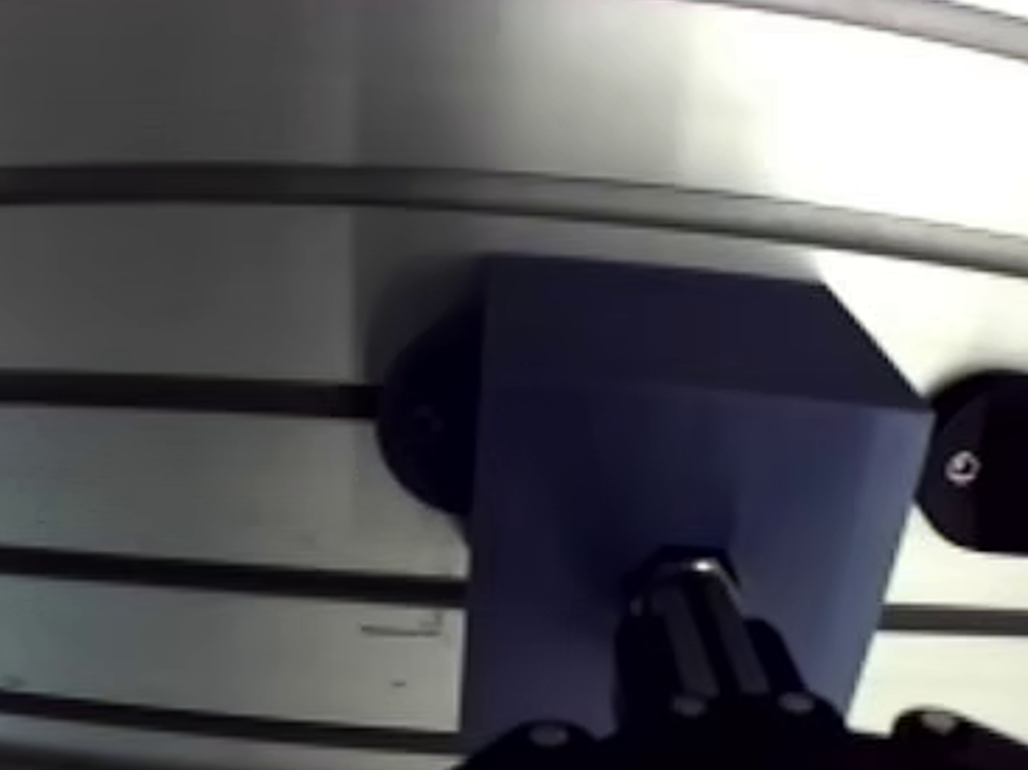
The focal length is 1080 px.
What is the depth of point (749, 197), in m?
0.22
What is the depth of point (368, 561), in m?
0.26
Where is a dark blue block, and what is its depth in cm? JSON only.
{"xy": [707, 421], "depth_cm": 16.7}
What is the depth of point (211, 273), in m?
0.23
